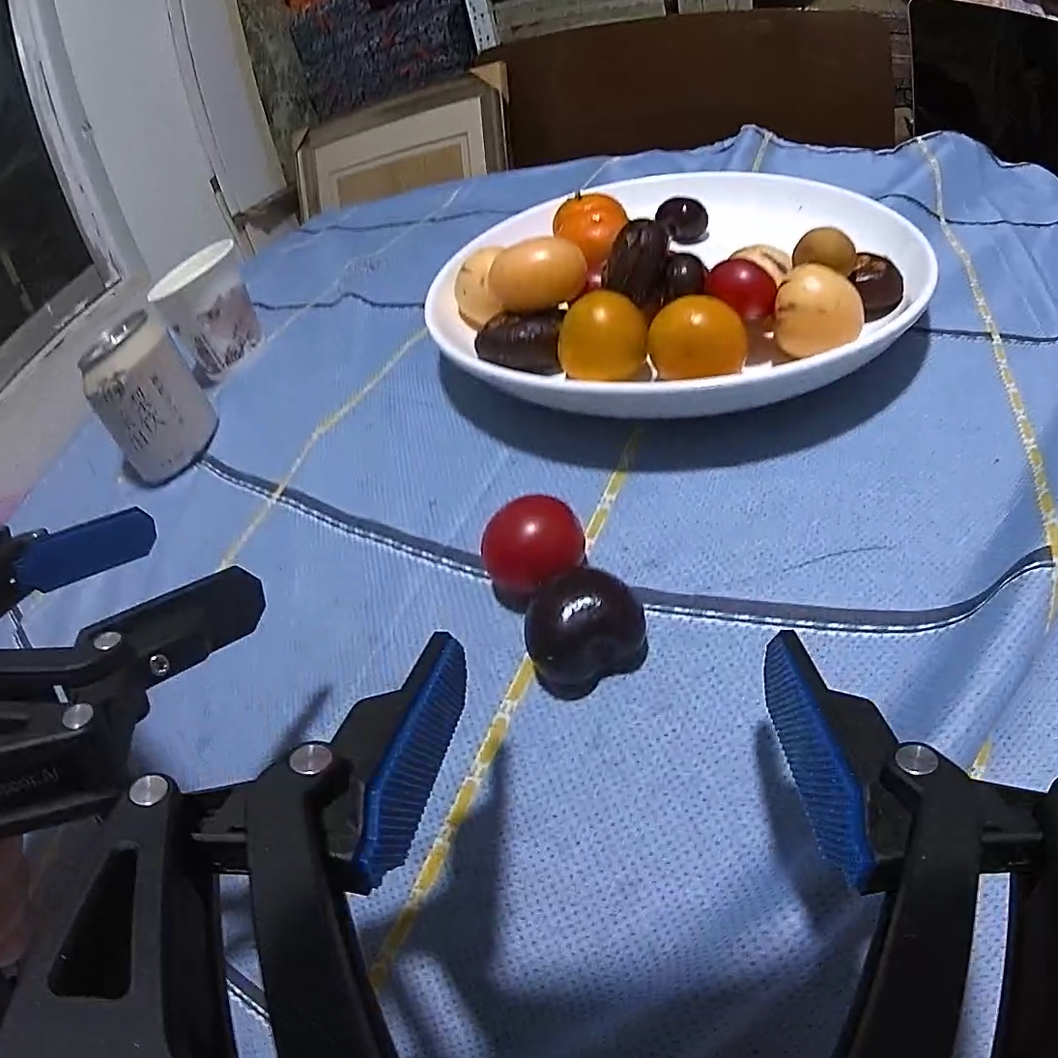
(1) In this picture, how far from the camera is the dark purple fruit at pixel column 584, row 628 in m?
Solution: 0.151
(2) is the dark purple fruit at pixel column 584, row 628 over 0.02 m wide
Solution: yes
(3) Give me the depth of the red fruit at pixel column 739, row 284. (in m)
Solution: 0.220
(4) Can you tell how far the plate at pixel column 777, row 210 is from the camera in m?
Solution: 0.339
